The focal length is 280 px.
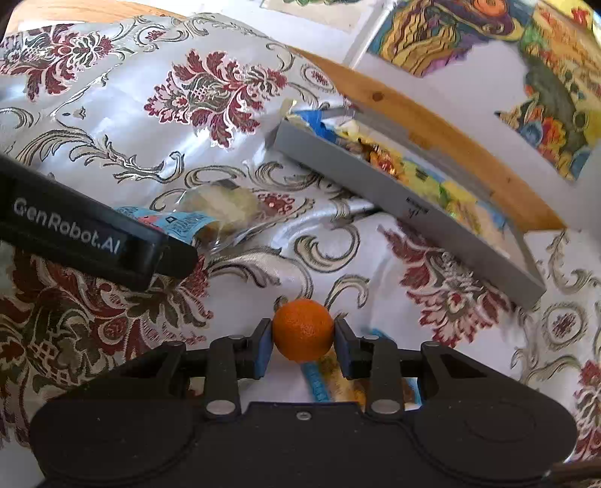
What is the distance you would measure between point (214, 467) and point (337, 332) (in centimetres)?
9.4

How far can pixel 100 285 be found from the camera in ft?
0.452

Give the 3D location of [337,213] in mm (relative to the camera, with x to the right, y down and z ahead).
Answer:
(29, -40, 245)

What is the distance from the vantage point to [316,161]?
28.6 centimetres

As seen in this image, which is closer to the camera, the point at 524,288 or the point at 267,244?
the point at 267,244

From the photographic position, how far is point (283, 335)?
5.17 inches

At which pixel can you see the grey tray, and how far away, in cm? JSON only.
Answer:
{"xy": [413, 210], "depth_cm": 25.9}

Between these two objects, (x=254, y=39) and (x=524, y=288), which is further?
(x=254, y=39)

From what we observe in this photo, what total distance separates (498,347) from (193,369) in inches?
9.54

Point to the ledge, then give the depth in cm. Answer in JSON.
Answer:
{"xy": [443, 127], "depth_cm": 41.6}

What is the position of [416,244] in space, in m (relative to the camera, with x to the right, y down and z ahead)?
(0.108, -0.013, 0.256)

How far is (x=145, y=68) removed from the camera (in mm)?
220

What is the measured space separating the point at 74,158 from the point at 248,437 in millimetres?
246

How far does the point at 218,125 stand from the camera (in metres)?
0.278

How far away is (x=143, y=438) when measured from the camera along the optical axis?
4.0cm

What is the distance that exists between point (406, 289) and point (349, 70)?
1.445 ft

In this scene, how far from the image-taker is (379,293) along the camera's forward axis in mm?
215

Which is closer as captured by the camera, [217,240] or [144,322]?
[144,322]

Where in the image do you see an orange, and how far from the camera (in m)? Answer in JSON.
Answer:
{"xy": [302, 329], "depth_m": 0.130}

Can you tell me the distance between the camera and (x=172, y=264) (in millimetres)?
119
